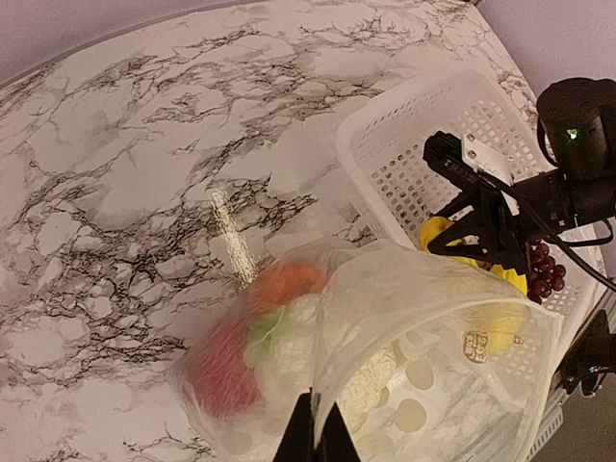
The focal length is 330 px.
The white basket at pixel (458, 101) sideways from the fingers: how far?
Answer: right by 188 mm
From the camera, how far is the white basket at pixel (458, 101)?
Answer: 374 mm
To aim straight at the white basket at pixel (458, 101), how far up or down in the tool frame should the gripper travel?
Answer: up by 94 mm
